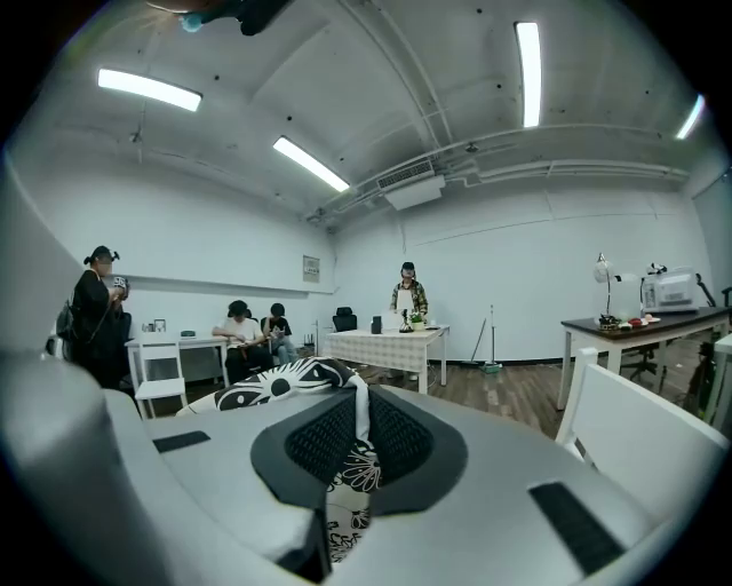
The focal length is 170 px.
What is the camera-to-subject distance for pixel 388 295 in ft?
10.668

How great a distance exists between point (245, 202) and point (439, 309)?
149.15 inches

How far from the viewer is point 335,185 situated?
7.353 ft

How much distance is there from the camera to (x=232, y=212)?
7.240ft

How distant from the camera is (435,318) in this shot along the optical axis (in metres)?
2.729

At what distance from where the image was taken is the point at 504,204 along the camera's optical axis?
83.63 inches

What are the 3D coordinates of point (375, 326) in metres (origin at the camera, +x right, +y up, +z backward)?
(0.093, -0.275, -1.526)

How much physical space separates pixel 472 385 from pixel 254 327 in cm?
288.3

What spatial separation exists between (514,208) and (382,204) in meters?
2.434

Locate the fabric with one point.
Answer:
(275, 383)

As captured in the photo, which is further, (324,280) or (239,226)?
(324,280)

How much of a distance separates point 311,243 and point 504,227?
3642 millimetres

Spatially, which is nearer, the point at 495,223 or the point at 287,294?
the point at 495,223

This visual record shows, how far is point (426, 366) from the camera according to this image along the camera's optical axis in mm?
1146

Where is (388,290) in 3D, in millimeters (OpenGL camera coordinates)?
(440, 118, -3258)

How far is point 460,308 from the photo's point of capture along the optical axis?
8.255ft

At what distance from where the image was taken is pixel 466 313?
2.457 m
